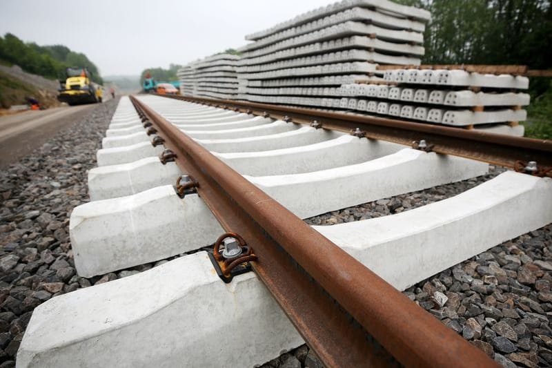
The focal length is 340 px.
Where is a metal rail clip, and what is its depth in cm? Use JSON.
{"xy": [231, 256], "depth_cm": 101.4}
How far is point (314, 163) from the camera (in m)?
1.445
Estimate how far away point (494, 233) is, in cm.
115.5
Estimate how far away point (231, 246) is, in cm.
102.1
